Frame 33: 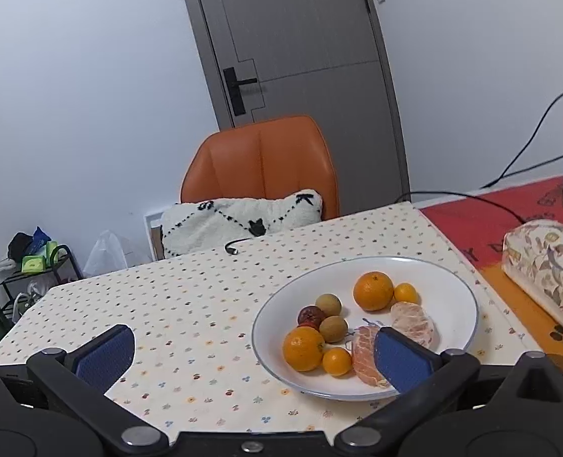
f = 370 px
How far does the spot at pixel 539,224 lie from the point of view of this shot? 33.4 cm
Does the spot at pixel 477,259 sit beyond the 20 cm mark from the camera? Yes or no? yes
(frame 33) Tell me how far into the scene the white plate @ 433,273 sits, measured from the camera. 37.0 cm
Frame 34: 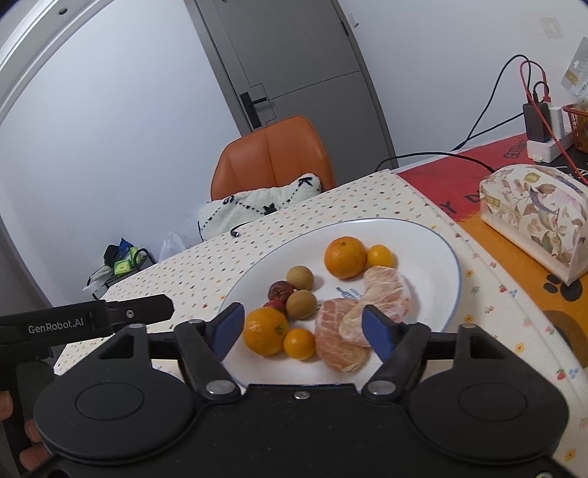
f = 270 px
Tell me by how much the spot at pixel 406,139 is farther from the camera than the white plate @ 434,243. 122.1 cm
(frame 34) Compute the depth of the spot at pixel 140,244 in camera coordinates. 184.4 cm
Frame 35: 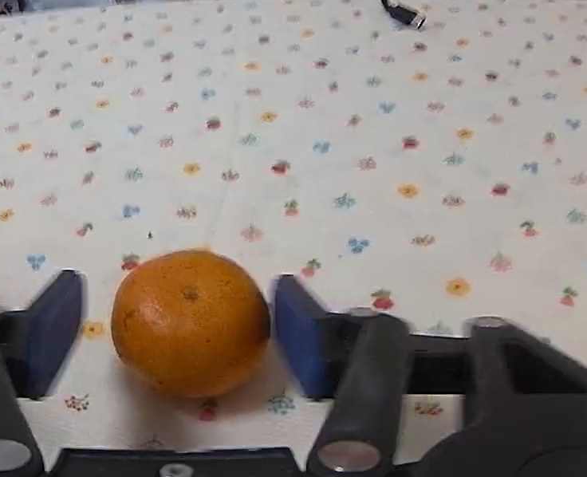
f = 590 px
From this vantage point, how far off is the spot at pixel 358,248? 21.1 cm
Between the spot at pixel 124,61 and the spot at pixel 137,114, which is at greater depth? the spot at pixel 124,61
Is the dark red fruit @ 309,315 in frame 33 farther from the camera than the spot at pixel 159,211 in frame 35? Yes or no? yes
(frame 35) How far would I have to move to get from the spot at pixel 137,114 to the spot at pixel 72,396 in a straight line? 15.9 cm
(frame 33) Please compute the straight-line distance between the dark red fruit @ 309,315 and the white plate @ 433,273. 13.7 cm
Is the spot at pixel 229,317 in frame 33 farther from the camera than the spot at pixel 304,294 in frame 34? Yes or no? yes
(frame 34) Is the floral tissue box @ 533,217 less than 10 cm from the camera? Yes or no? no
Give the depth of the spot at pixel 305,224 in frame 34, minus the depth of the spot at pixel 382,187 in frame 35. 20.9 cm
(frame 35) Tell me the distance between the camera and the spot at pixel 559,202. 21.8 cm
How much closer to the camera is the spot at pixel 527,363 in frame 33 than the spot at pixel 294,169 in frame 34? 84.6 cm
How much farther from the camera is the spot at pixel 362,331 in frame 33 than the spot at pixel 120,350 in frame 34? 25.1 cm
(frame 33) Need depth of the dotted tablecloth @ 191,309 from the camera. 48.3 cm
